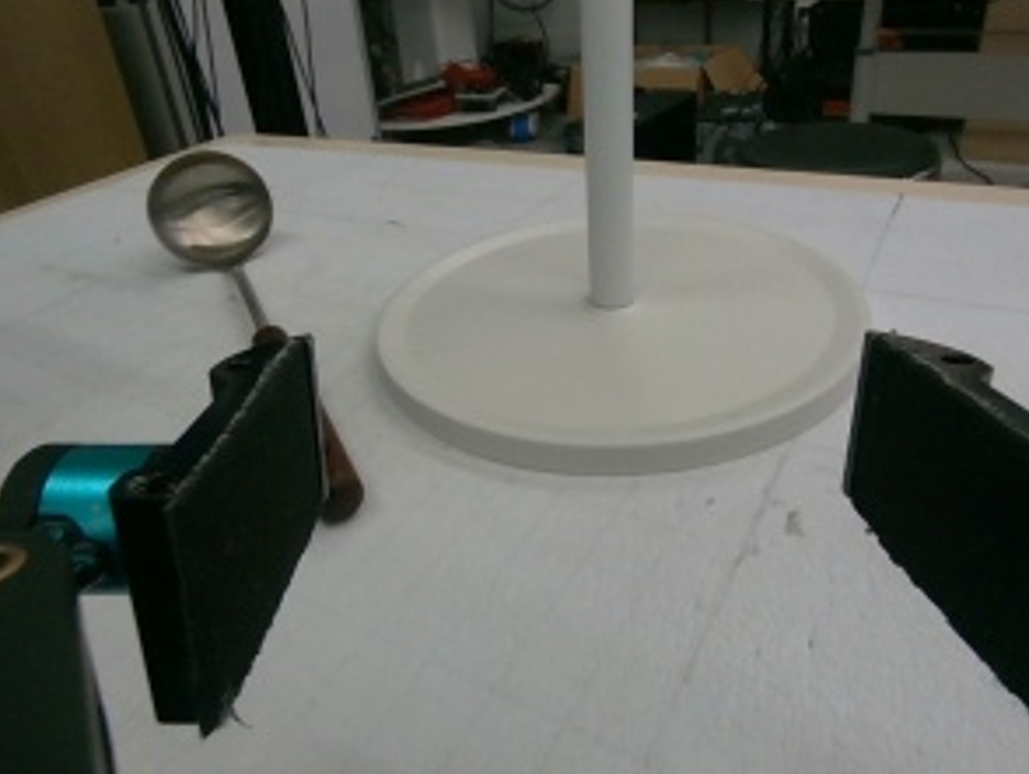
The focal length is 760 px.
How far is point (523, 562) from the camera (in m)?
0.22
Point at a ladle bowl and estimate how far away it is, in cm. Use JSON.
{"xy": [208, 211], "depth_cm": 44.3}
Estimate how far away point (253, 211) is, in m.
0.45
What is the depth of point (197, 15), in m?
1.33
